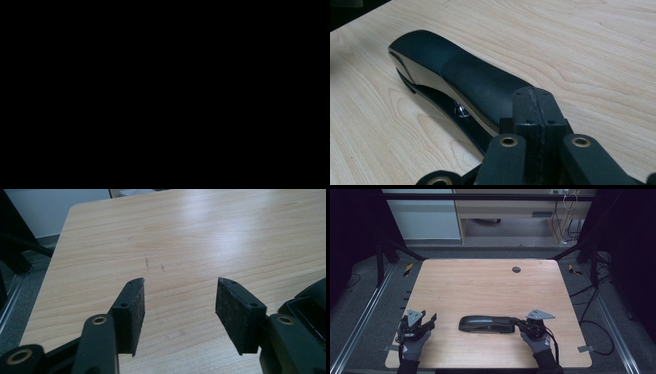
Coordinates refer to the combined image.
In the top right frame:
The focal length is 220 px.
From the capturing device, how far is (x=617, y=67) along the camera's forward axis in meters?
0.22

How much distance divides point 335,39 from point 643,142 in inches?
19.86

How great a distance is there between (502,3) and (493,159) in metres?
0.35

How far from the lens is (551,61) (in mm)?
247

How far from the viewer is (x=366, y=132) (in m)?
0.24

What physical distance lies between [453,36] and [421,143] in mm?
180

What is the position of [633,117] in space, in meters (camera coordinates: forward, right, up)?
(0.176, 0.117, -0.021)

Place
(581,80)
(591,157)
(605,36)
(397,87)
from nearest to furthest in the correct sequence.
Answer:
1. (591,157)
2. (581,80)
3. (605,36)
4. (397,87)

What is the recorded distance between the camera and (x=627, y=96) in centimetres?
19.1

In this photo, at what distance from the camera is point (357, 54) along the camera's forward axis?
0.37 meters

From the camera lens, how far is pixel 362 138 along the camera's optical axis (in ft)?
0.79

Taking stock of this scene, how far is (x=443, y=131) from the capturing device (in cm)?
21.9

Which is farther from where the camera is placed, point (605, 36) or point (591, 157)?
point (605, 36)

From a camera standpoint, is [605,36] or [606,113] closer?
[606,113]

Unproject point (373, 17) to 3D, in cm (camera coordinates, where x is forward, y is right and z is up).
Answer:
(46.7, -24.0, 15.3)

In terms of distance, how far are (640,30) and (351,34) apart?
47.1 centimetres

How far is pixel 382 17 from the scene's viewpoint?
456mm
